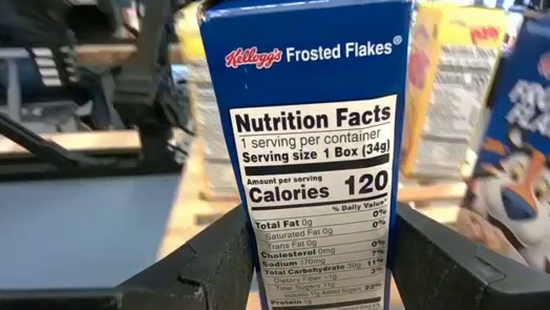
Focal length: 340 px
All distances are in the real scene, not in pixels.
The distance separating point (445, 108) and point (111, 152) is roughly 57.4 cm.
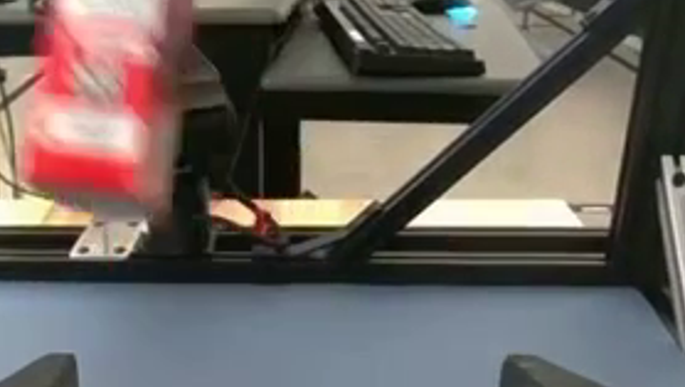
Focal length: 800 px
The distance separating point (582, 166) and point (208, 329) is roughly 280.9 cm.
